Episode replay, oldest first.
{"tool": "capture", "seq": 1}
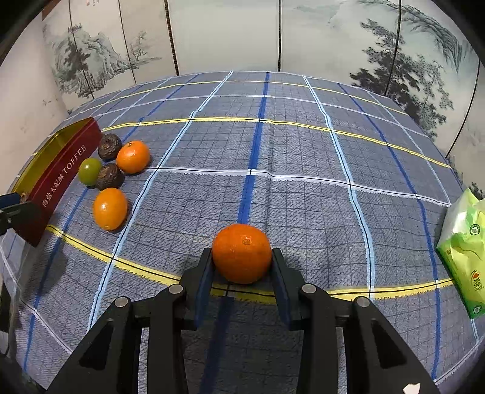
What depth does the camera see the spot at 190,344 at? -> 93 millimeters
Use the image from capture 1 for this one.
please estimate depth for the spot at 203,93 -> 328 millimeters
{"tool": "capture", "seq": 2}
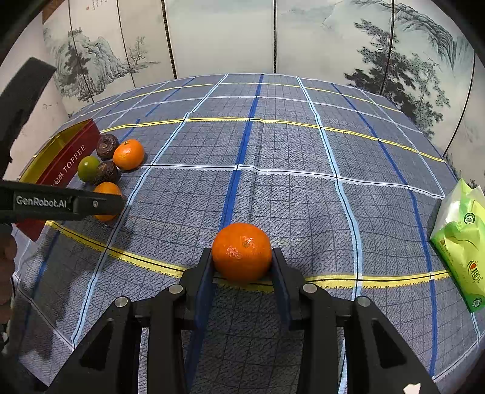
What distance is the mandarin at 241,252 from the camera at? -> 101 millimeters
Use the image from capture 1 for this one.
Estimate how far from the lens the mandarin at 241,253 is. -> 101 millimeters
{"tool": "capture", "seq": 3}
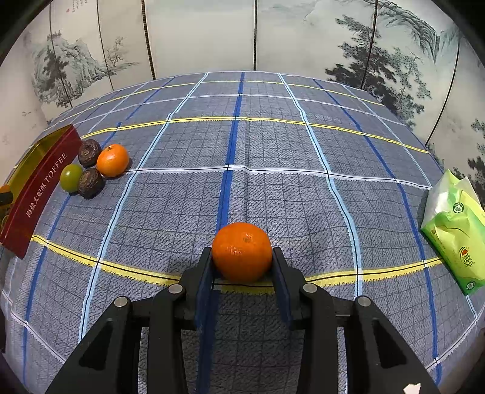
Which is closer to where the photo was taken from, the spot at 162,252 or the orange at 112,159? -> The spot at 162,252
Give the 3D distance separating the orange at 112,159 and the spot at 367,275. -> 262 millimeters
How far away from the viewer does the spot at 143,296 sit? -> 108 millimeters
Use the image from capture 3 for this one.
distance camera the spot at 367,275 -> 112 millimeters
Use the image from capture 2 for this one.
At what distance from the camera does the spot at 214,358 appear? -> 86 millimeters
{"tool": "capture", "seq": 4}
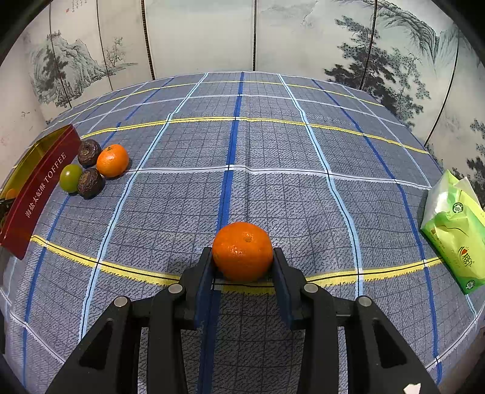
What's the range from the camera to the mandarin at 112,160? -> 161 millimeters
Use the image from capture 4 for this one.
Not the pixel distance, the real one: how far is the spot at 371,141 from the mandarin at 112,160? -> 353 millimeters
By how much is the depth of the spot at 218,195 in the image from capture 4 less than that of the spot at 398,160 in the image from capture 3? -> 43 millimeters
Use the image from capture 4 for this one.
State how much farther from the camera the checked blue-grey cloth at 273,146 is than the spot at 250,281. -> 97 millimeters
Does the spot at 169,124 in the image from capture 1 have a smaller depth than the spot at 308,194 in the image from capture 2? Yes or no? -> No
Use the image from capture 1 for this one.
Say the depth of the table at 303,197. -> 158 millimeters
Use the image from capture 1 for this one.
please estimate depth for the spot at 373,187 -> 163 millimeters
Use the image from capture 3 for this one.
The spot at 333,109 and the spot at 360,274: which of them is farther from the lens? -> The spot at 333,109
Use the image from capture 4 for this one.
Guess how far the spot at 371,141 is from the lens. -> 228 millimeters
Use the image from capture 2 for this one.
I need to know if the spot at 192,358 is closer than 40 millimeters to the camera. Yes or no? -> No
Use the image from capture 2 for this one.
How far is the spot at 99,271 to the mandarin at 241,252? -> 131 millimeters
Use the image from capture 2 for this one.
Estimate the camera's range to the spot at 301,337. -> 91 millimeters
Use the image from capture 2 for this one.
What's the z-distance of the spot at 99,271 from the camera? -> 121 millimeters
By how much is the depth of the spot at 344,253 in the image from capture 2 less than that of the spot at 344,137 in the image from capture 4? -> 104 millimeters
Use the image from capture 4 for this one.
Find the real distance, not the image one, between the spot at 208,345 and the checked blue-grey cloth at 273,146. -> 202 millimeters
